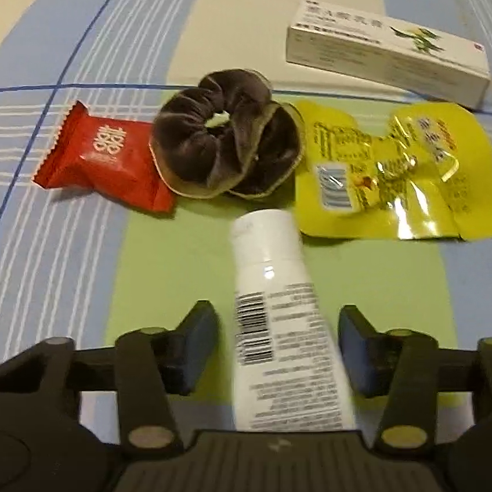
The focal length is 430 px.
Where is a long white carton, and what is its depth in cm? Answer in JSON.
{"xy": [387, 51], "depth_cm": 23.7}
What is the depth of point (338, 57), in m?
0.248
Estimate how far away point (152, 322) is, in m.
0.168
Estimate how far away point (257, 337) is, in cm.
13.8
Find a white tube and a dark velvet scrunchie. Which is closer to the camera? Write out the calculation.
White tube: at (277, 304), depth ≈ 14.2 cm
Dark velvet scrunchie: at (223, 147), depth ≈ 18.0 cm
Comparison: 14.2 < 18.0
Closer: white tube
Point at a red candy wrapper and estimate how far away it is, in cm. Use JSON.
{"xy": [102, 159], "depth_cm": 18.5}
